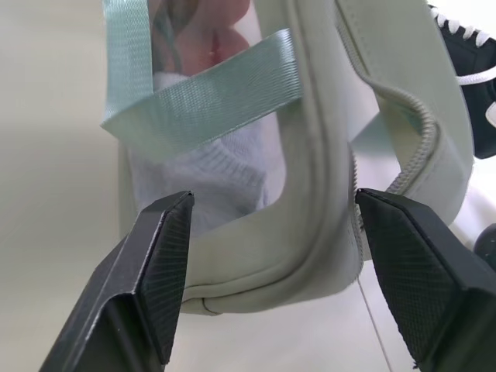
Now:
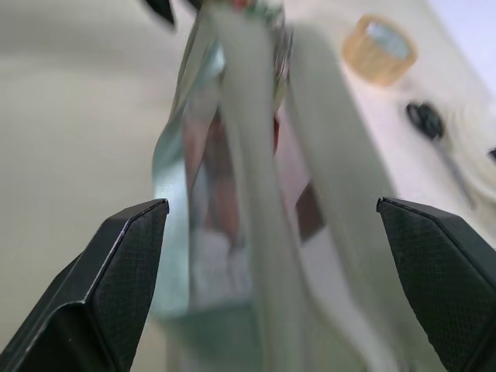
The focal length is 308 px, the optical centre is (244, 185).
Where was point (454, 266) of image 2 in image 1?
on the gripper
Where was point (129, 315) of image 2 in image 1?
on the gripper
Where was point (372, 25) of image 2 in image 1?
out of view
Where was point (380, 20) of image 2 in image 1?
out of view
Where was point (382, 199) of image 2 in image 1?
on the gripper
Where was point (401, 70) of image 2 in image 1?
out of view
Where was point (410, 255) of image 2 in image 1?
on the gripper
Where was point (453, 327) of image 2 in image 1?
on the gripper
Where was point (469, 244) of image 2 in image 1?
on the gripper
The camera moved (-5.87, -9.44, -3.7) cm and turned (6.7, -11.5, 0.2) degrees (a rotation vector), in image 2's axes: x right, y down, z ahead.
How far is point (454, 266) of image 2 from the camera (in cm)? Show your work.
Same point in image 1: it moves with the camera, so can't triangulate
Estimated depth ≈ 6.6 cm
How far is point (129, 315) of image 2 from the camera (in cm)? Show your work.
Same point in image 1: it moves with the camera, so can't triangulate
Estimated depth ≈ 7.0 cm
